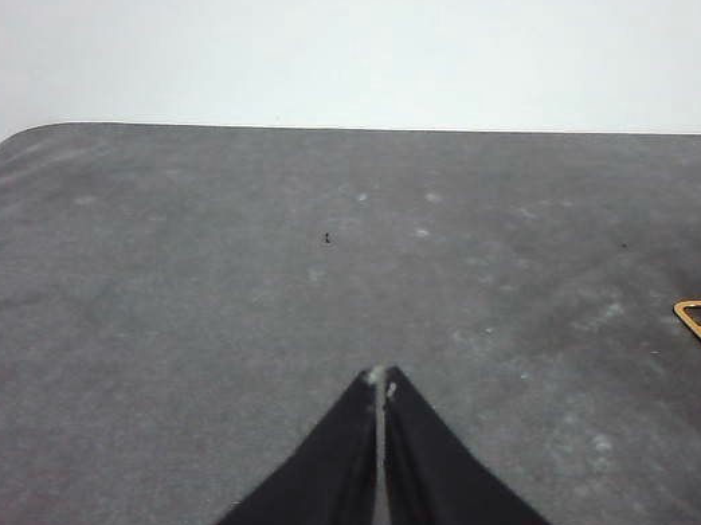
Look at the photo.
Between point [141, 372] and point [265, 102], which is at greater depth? point [265, 102]
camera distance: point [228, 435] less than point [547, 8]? yep
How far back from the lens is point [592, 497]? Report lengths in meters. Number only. 0.274
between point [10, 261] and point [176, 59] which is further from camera point [176, 59]
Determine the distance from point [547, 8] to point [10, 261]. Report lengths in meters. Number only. 0.576
